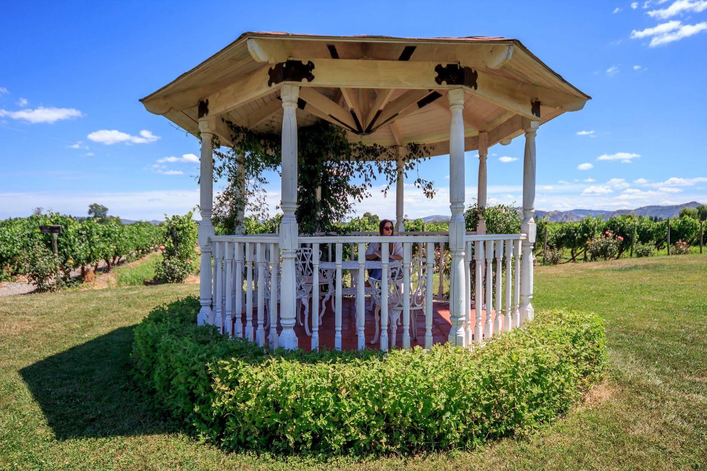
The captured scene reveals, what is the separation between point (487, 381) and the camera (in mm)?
3236

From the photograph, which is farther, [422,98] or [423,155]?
[423,155]

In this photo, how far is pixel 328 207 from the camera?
6.65m

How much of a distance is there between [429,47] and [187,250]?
436 inches

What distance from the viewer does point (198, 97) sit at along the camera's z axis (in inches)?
186

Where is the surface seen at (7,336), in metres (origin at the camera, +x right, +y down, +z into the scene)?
(-5.34, 1.56, 6.36)

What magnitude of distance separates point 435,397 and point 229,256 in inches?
105

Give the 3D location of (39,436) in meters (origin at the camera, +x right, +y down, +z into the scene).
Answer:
(-2.59, 1.65, 3.39)

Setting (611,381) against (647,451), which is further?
(611,381)

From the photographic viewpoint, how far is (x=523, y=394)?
336cm

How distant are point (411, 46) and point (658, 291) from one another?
30.3ft

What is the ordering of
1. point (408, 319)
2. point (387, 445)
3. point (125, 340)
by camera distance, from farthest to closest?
point (125, 340) > point (408, 319) > point (387, 445)

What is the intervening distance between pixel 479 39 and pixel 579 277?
10853 mm

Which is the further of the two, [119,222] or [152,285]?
[119,222]

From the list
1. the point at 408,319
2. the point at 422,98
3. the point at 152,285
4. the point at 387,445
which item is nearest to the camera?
the point at 387,445

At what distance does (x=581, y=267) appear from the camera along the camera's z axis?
14.4m

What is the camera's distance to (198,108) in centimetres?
489

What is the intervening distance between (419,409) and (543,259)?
1520 centimetres

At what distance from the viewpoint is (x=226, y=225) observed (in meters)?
6.18

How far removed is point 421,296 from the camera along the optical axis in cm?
436

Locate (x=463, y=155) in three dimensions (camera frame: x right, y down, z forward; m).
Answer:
(1.04, -0.76, 3.91)

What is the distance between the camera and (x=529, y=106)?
480 centimetres

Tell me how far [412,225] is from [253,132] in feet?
39.6
